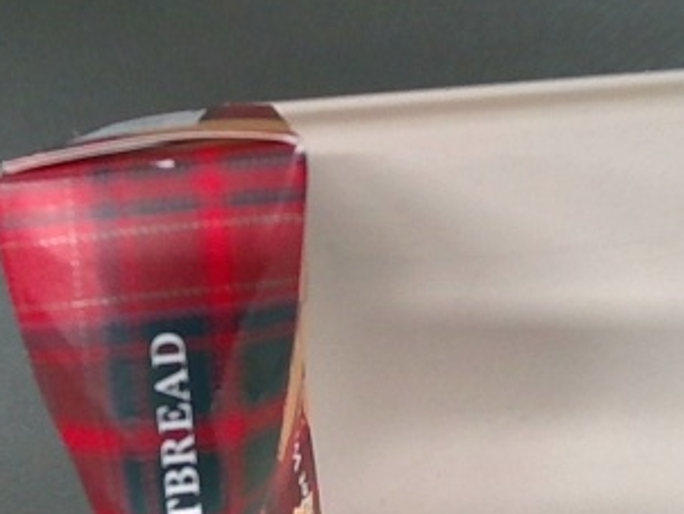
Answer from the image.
measured depth of the spot at (458, 26)	27 cm
the spot at (479, 433) ↔ the spot at (458, 26) distance	12 cm
camera distance difference the spot at (19, 80) vs the spot at (114, 442)	14 cm
measured depth of the spot at (648, 413)	27 cm
measured depth of the spot at (84, 26)	25 cm
sensor-to-spot at (603, 438) distance	27 cm
depth reading for the spot at (479, 433)	27 cm
